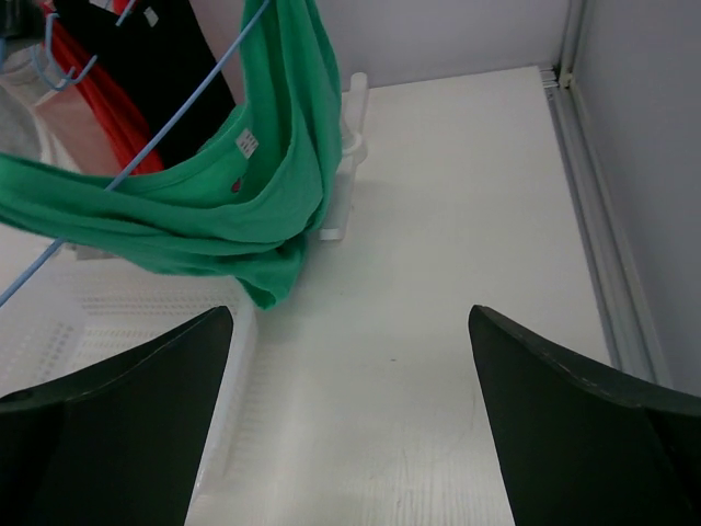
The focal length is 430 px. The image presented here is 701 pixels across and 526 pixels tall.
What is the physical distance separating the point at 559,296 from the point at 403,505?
0.28 metres

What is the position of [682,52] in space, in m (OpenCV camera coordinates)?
(0.313, -0.205, 0.401)

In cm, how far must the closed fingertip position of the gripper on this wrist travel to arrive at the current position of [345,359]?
35.5

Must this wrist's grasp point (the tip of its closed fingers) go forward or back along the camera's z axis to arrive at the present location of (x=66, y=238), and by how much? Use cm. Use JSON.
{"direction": "forward", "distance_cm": 9.1}

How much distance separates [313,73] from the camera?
0.38 meters

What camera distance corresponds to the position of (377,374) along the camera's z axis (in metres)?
0.47

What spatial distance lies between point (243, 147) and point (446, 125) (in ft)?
1.43

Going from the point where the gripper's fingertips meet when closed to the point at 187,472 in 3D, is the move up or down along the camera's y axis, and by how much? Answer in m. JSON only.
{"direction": "down", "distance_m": 0.038}

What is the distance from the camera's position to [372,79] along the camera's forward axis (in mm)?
799

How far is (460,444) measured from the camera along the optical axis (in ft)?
1.36

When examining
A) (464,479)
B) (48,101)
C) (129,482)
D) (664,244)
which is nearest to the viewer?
(129,482)

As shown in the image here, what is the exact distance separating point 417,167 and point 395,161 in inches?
1.48

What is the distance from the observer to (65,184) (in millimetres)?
218

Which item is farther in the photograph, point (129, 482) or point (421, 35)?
point (421, 35)

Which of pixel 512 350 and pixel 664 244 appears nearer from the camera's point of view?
pixel 512 350

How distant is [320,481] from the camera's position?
425 mm

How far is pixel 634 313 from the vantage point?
469 mm

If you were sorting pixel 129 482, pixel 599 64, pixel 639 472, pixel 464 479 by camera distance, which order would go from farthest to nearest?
pixel 599 64 > pixel 464 479 > pixel 129 482 > pixel 639 472

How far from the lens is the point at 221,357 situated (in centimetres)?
14.5

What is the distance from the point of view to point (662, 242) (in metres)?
0.45

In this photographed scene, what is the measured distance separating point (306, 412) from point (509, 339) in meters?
0.39

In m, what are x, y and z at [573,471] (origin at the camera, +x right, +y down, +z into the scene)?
(0.043, 0.039, 0.082)

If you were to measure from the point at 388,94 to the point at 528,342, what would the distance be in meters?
0.73

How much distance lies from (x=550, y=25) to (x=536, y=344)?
781mm

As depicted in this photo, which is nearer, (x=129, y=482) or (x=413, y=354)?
(x=129, y=482)

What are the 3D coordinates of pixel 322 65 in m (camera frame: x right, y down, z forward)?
(-0.027, -0.187, 0.391)

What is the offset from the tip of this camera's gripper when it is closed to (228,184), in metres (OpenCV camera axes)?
(-0.096, -0.084, 0.188)
